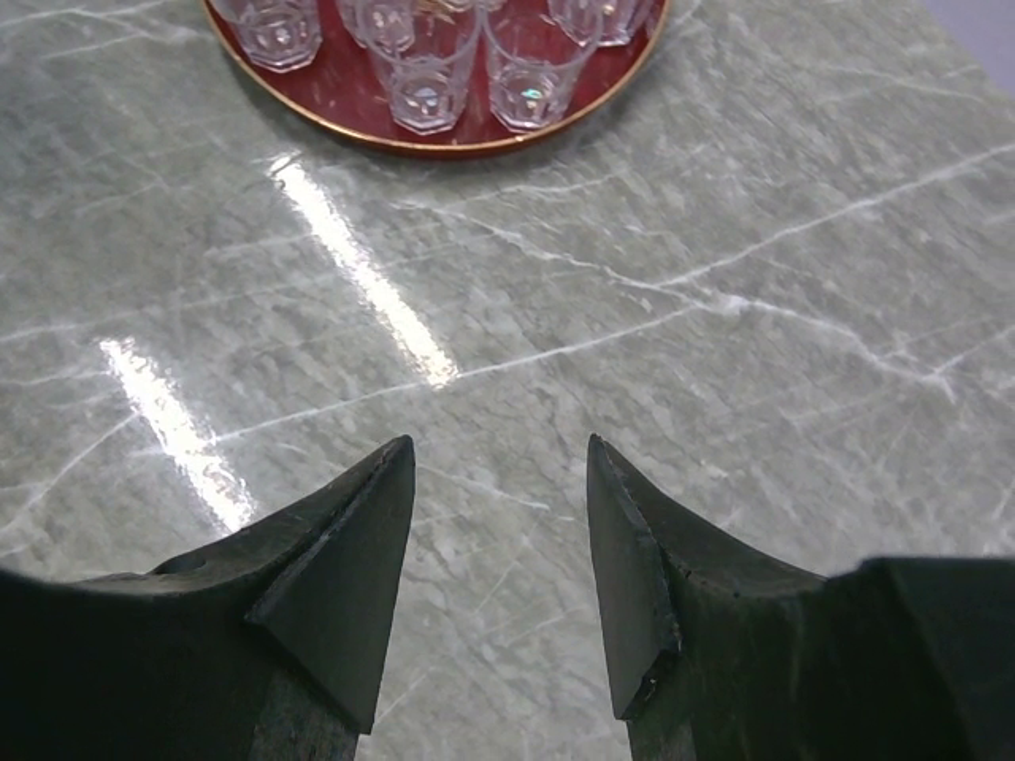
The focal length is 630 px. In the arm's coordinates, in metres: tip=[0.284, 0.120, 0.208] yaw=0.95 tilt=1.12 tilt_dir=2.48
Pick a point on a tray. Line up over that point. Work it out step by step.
Tray: at (476, 137)
Spot straight below the gripper: (477, 497)
Error right in the picture ≈ -0.006 m
Error up in the picture ≈ 0.217 m
Picture right, in the arm's axes = (cos(yaw), sin(yaw)) = (cos(0.95), sin(0.95)) = (0.582, 0.813)
Picture up, in the arm's axes = (-sin(yaw), cos(yaw)) = (-0.813, 0.582)
Move = error right * picture right + error up * picture up = -0.006 * (0.582, 0.813) + 0.217 * (-0.813, 0.582) = (-0.180, 0.121) m
Goal = tip + move = (0.284, 0.120) + (-0.180, 0.121) = (0.104, 0.241) m
Distance to move = sqrt((-0.180)^2 + 0.121^2) = 0.217 m
Lined up before moving (within 0.02 m)? 0.217 >= 0.02, so no
